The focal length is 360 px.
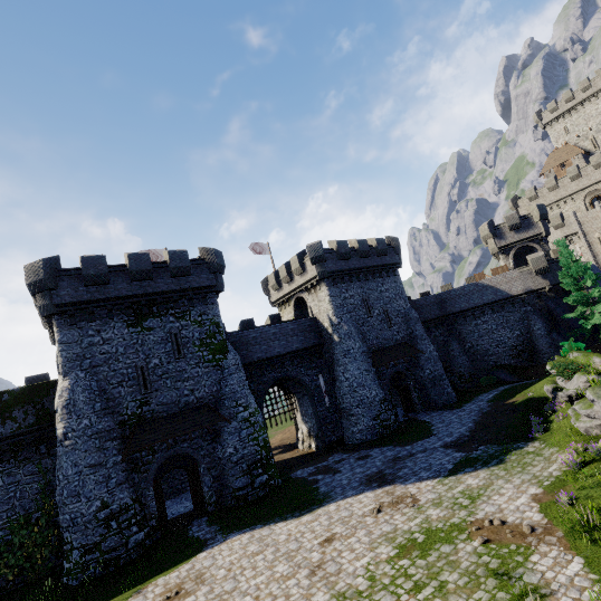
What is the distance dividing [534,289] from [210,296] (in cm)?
3200

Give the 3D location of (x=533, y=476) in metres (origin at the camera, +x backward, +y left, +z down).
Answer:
(-14.78, -9.61, 7.21)

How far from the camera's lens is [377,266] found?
35.1 m

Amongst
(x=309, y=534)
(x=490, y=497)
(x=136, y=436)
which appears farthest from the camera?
(x=136, y=436)

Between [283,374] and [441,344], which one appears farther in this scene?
[441,344]

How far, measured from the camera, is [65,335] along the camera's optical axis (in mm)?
21442

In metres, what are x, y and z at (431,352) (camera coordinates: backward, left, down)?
(-34.95, -12.93, 5.02)

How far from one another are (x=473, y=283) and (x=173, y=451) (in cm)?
3308

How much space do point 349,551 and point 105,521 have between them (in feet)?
43.6

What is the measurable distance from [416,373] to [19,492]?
2999 centimetres

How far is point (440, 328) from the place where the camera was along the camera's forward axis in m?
39.9

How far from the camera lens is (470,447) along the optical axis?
2061 centimetres

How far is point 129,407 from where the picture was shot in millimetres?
22073

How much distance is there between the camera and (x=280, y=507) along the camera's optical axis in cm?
2055

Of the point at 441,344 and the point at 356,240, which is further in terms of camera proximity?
the point at 441,344

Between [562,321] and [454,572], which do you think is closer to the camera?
[454,572]

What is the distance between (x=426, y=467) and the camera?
1907cm

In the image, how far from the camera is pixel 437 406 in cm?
3324

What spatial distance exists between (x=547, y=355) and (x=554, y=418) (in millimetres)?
17596

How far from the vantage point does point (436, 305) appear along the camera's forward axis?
39.9m

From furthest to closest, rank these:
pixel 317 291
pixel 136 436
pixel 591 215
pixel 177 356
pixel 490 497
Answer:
pixel 591 215 → pixel 317 291 → pixel 177 356 → pixel 136 436 → pixel 490 497

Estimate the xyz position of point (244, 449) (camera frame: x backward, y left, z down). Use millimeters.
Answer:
(-23946, 3633, 9660)

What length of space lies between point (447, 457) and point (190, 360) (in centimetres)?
1676
